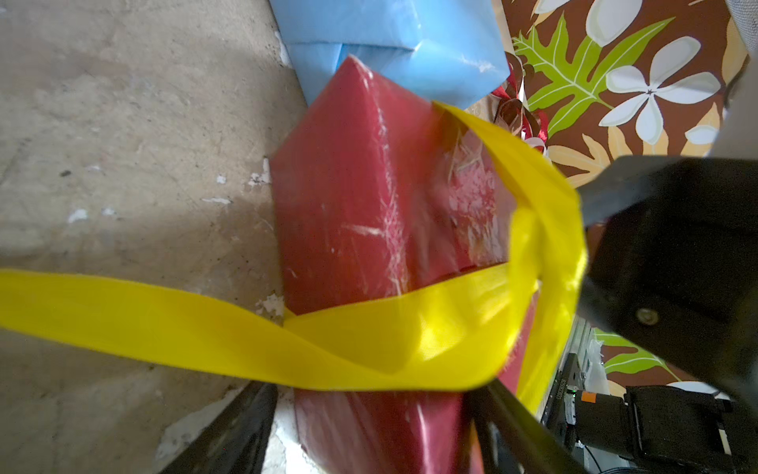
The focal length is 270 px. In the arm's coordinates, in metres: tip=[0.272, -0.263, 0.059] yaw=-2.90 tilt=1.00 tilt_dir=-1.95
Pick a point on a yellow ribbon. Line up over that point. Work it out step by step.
Yellow ribbon: pixel (432, 338)
Spot straight below the gripper: (377, 384)
Gap right in the image ≈ -0.006 m, ignoring height (the point only appears right of the landing spot because of the viewpoint)
Gap up in the image ≈ 0.016 m
Image right, in the arm's axes = (cos(yaw), sin(yaw)) = (cos(-2.90), sin(-2.90)) = (-0.971, -0.239)
Image up, in the arm's axes = (-sin(yaw), cos(yaw)) = (0.239, -0.971)
Move = gap right × image right + gap up × image up = -0.006 × (-0.971, -0.239) + 0.016 × (0.239, -0.971) = (0.010, -0.014) m
Goal = tip + move = (0.272, -0.263) + (0.010, -0.014) = (0.282, -0.277) m
Distance to move = √(0.010² + (-0.014)²) = 0.017 m
Lined up before the move (within 0.02 m)? 0.017 < 0.02, so yes
